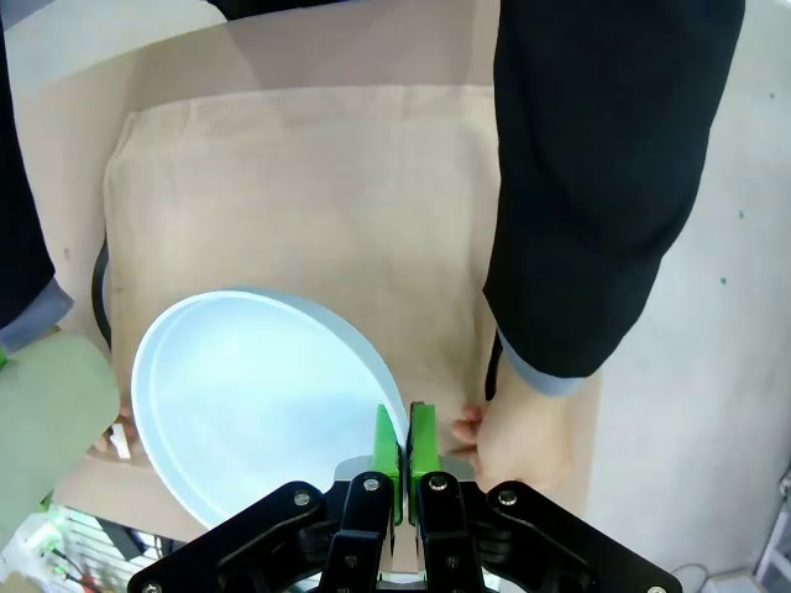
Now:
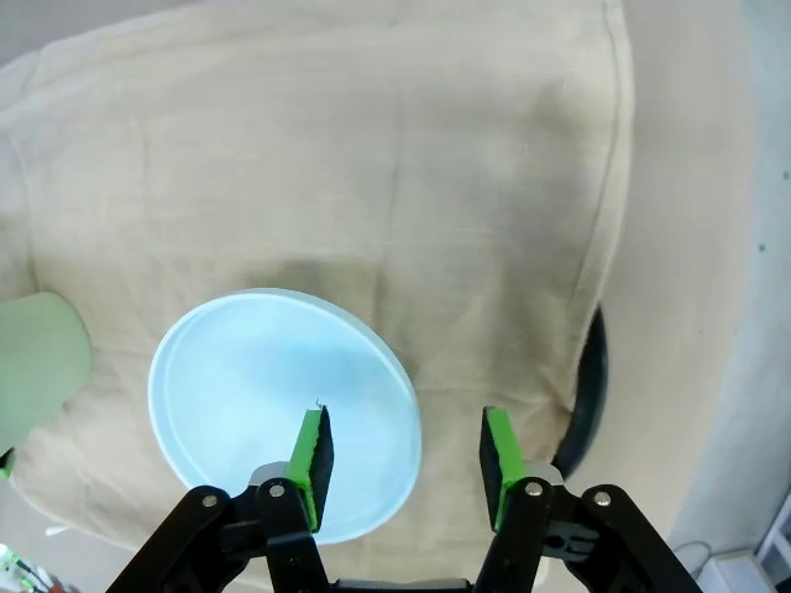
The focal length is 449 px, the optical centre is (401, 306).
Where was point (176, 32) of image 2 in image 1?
[292, 114]
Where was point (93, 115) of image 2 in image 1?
[238, 153]
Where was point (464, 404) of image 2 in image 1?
[444, 306]
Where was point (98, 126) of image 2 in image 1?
[242, 160]
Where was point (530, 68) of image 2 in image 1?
[469, 136]
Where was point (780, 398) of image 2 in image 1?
[758, 418]
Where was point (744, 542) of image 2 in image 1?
[741, 563]
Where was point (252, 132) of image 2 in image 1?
[336, 168]
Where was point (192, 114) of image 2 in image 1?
[303, 157]
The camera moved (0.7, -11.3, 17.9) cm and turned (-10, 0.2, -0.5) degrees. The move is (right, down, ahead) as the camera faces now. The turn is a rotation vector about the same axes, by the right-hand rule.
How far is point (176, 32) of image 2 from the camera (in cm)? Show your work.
In image 1: (292, 114)
Lens distortion: too large to triangulate
Depth by eye ≈ 17.0 cm
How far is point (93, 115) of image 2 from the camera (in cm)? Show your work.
In image 1: (238, 153)
Lens distortion: too large to triangulate
Depth by eye ≈ 18.3 cm
